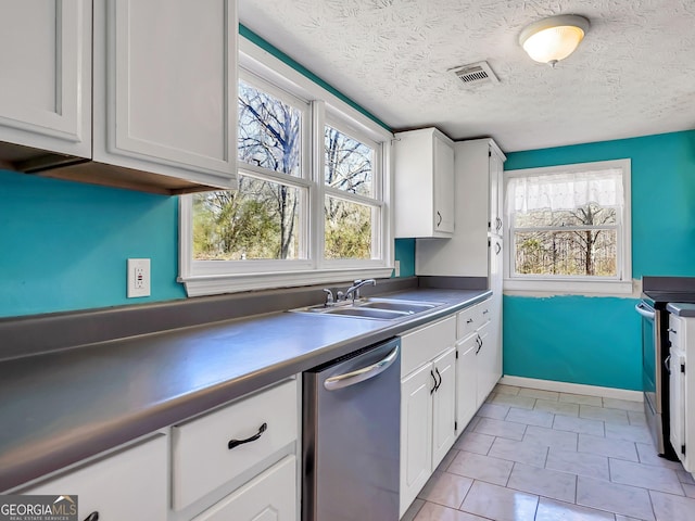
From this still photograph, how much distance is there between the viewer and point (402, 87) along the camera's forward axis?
2.38 meters

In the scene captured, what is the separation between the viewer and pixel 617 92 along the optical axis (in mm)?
2453

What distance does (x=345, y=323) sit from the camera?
1604 mm

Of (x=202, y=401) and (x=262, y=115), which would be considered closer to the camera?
(x=202, y=401)

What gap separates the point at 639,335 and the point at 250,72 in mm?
3521

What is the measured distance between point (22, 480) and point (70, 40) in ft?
2.71

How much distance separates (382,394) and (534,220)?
9.58 ft

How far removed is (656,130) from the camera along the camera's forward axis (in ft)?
10.4

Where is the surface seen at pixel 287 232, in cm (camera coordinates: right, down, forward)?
(-32, -15, 218)

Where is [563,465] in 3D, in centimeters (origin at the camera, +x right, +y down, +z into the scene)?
(120, 114, 228)

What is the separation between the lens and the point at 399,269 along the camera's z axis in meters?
3.25

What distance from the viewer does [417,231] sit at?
3025 millimetres

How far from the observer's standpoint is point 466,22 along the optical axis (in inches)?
67.7

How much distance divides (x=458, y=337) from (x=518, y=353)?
1693mm

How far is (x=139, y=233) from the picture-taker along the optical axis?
1.37 metres

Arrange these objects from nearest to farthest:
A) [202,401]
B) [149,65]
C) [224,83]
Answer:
[202,401] < [149,65] < [224,83]

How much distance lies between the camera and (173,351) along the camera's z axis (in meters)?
1.13

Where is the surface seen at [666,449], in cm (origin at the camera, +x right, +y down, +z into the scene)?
(184, 109, 236)

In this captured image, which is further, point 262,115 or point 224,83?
point 262,115

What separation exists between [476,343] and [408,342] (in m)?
1.24

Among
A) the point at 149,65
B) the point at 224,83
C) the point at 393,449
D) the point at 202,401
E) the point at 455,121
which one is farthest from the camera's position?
the point at 455,121

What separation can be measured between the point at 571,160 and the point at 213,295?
3.32 meters

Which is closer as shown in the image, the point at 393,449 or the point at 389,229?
the point at 393,449
